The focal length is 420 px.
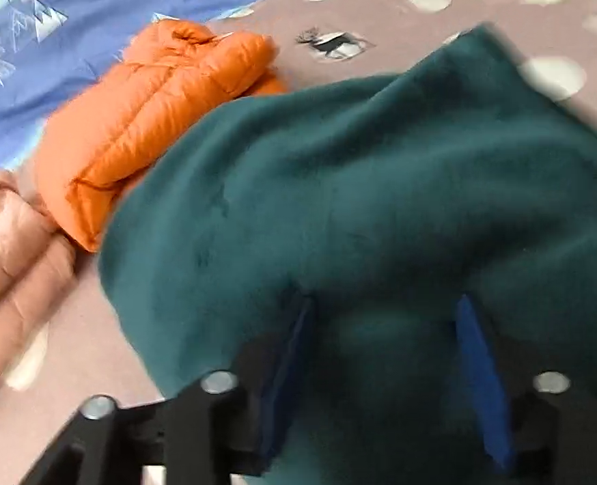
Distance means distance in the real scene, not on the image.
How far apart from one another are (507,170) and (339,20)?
506mm

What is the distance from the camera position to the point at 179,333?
137 millimetres

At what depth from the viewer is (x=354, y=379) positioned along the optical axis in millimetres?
113

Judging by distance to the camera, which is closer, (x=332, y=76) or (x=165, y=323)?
(x=165, y=323)

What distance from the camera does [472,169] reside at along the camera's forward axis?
13.8 centimetres

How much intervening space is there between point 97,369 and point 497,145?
255mm

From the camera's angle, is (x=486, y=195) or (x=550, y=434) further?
(x=486, y=195)

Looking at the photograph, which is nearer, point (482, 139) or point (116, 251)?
point (482, 139)

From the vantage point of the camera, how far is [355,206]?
136mm

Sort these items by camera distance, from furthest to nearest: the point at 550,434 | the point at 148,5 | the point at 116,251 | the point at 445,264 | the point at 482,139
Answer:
1. the point at 148,5
2. the point at 116,251
3. the point at 482,139
4. the point at 445,264
5. the point at 550,434

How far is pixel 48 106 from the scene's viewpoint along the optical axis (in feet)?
2.45

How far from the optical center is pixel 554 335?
0.350 feet

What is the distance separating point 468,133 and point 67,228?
273 millimetres

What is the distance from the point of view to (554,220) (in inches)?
4.90

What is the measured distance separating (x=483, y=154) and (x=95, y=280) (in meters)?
0.27

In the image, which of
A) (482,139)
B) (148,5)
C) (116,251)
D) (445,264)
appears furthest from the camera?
(148,5)

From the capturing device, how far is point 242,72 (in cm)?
29.5

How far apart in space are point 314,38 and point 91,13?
1.890ft

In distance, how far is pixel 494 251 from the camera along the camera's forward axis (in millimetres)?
124

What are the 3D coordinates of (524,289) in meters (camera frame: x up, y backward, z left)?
(-0.016, -0.116, -0.069)

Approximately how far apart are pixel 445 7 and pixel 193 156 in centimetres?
52.9

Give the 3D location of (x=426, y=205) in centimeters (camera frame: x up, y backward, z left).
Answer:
(1.2, -13.1, -4.1)

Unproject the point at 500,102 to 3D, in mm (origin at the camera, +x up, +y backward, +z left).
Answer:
(61, -162, -87)
